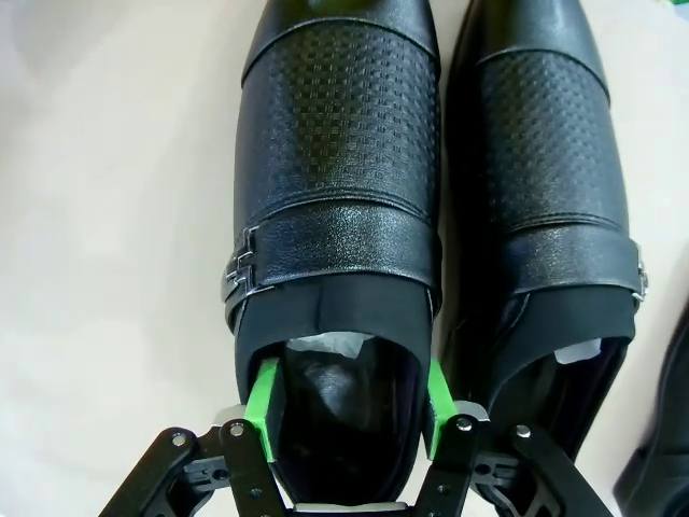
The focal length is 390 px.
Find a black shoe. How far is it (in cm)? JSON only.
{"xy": [331, 285], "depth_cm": 11.1}
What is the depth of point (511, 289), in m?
0.121
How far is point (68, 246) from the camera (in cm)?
19.8
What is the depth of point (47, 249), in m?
0.198
